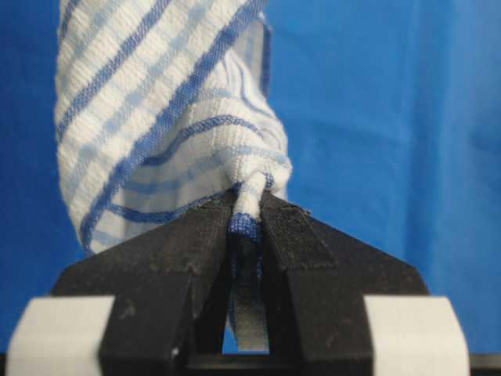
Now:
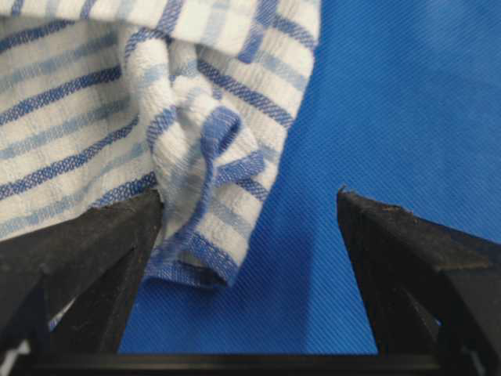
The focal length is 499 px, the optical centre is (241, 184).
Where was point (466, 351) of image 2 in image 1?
on the gripper
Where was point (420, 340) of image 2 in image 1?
on the gripper
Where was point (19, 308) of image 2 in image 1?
on the gripper
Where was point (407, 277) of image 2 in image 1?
on the gripper
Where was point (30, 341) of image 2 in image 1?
on the gripper
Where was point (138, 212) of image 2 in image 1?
on the gripper
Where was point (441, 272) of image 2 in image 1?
on the gripper
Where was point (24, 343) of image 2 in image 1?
on the gripper
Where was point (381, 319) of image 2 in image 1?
on the gripper
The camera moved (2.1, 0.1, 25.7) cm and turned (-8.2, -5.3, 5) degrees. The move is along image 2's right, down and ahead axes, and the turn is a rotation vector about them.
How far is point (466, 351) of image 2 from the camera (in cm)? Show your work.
In image 1: it moves with the camera, so can't triangulate
Estimated depth ≈ 8.4 cm
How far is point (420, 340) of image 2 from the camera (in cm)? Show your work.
In image 1: it moves with the camera, so can't triangulate
Estimated depth ≈ 12.1 cm
